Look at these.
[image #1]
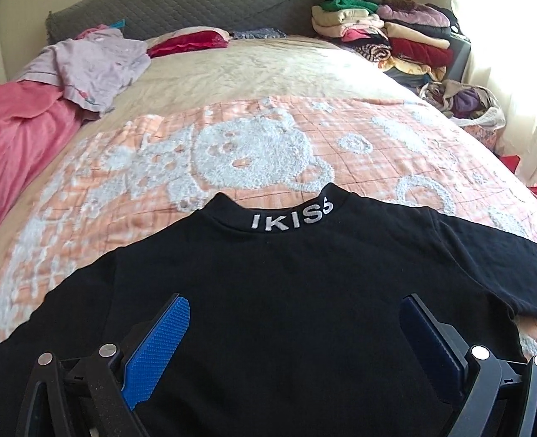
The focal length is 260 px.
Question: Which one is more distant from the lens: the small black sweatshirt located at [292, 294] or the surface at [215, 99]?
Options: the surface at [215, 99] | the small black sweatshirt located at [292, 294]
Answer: the surface at [215, 99]

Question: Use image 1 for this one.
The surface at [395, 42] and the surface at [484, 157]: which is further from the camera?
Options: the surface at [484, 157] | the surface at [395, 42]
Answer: the surface at [395, 42]

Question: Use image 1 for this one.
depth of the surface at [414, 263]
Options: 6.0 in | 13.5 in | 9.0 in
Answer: 9.0 in

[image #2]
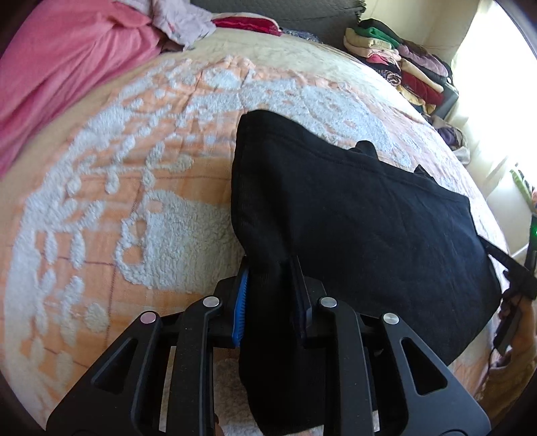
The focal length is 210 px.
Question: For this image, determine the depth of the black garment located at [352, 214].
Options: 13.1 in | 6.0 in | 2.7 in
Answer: 6.0 in

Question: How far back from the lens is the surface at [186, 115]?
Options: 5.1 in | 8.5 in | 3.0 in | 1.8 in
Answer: 8.5 in

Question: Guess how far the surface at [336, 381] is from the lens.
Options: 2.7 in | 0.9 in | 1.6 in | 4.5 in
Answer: 1.6 in

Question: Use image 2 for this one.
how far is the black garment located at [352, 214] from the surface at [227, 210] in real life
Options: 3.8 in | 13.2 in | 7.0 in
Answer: 3.8 in

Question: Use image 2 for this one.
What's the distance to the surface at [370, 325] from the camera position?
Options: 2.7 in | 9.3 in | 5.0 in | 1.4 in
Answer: 2.7 in

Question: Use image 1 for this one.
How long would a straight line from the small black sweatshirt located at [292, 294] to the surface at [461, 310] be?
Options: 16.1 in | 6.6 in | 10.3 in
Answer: 6.6 in

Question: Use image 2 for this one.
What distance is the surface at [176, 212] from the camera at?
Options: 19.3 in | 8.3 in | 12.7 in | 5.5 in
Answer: 5.5 in

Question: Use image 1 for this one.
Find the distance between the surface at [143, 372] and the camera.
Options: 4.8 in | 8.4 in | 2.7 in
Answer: 2.7 in

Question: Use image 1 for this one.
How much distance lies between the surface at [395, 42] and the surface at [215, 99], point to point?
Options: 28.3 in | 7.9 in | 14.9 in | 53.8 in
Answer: 53.8 in

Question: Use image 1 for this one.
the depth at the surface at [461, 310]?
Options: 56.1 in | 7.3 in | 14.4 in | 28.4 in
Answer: 7.3 in

